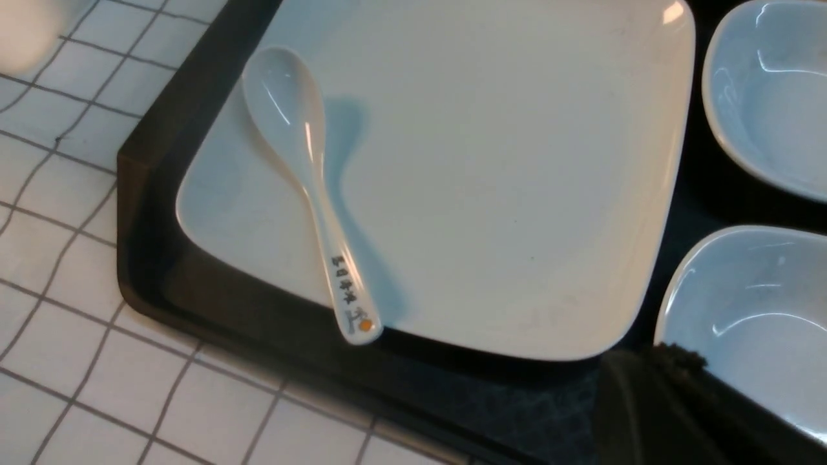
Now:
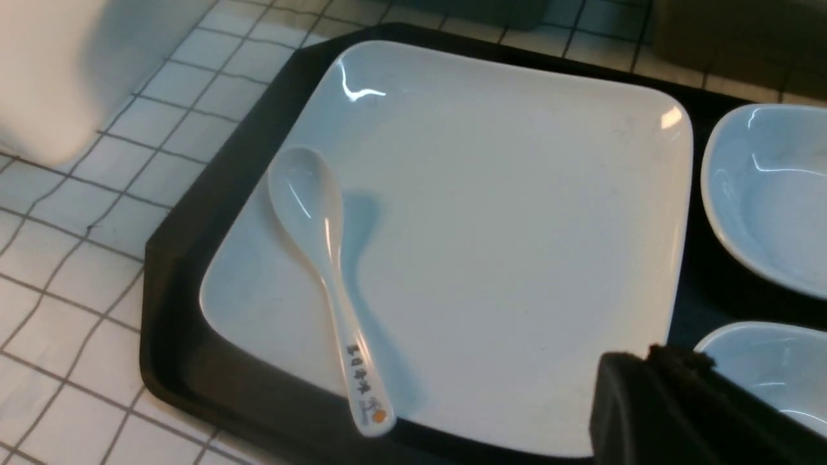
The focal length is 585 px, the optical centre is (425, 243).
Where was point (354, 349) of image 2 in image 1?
[339, 260]
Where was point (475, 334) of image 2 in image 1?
[464, 244]
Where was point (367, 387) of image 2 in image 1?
[353, 297]
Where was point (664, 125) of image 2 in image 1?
[665, 21]
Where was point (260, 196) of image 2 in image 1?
[236, 100]
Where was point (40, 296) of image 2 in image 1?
[10, 211]
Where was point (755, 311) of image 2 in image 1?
[752, 216]
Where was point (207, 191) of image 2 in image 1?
[179, 98]
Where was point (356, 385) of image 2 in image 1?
[341, 295]
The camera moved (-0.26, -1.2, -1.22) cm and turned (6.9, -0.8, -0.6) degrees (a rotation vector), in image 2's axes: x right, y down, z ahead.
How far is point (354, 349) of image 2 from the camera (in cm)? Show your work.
In image 1: (339, 260)
Lens distortion: small
Without the rotation = (339, 260) rotated by (-6.9, 0.8, 0.6) degrees = (346, 330)
Shift in y = 330 - 349 = -19 px
Pixels from centre = 330 - 243 = 87 px
Depth = (focal length * move down - pixels from centre * move ahead) / shift = (585 * (-1.2) - 87 * (-1.22)) / (-19) = (-702 - (-106.14)) / (-19) = -595.86 / (-19) = 31.4 cm
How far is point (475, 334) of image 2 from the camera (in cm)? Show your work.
In image 1: (464, 244)
Lens distortion: small
Without the rotation = (464, 244) rotated by (-6.9, 0.8, 0.6) degrees = (472, 315)
Shift in y = 315 - 334 = -19 px
Pixels from centre = 315 - 243 = 72 px
Depth = (focal length * move down - pixels from centre * move ahead) / shift = (585 * (-1.2) - 72 * (-1.22)) / (-19) = (-702 - (-87.84)) / (-19) = -614.16 / (-19) = 32.3 cm
